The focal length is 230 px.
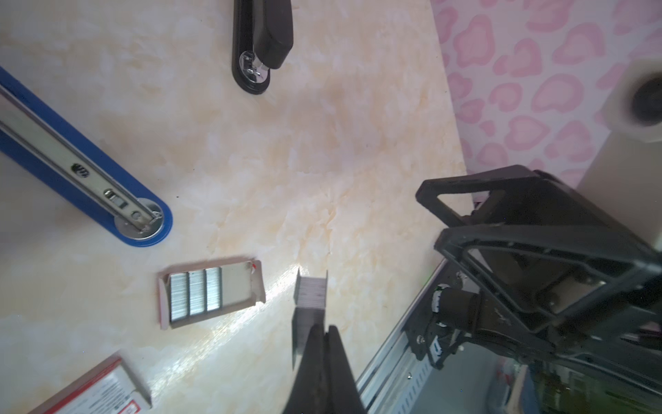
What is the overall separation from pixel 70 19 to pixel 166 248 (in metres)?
0.16

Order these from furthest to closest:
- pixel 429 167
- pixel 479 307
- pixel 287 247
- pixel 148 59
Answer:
pixel 429 167
pixel 479 307
pixel 287 247
pixel 148 59

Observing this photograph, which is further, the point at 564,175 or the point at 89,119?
the point at 564,175

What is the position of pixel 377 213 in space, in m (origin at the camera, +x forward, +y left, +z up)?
(0.348, -0.082, -0.009)

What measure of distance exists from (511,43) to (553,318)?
55.3 centimetres

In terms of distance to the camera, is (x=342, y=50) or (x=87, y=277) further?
(x=342, y=50)

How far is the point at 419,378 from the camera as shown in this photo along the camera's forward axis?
1.283 feet

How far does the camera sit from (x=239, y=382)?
21.8 cm

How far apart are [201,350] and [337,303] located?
15.5 cm

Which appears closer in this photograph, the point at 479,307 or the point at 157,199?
the point at 157,199

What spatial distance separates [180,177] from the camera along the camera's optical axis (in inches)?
7.68

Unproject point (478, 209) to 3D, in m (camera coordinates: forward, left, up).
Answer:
(0.182, -0.123, -0.002)

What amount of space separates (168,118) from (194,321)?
157 mm

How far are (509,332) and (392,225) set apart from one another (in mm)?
199

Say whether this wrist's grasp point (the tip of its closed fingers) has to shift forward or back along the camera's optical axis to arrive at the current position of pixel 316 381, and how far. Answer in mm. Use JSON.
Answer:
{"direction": "back", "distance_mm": 29}

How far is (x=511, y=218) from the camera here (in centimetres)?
17.5

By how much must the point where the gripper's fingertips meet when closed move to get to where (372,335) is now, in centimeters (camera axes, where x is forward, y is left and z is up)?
(23.9, -7.3, -12.3)

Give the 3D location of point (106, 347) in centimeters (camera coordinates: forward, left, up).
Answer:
(16.4, 15.3, -9.4)

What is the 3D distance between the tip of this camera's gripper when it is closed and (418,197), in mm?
121

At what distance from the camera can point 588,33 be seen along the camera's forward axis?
39.5cm

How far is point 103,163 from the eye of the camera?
162mm

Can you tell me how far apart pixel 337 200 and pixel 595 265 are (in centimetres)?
22.2

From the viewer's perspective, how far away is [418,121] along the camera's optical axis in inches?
16.89

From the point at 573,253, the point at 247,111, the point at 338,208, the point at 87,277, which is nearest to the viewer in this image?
the point at 573,253

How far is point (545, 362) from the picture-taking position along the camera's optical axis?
0.958ft

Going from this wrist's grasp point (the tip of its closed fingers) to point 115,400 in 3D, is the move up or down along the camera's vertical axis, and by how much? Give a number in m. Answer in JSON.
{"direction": "down", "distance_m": 0.072}

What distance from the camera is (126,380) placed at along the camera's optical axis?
161 mm
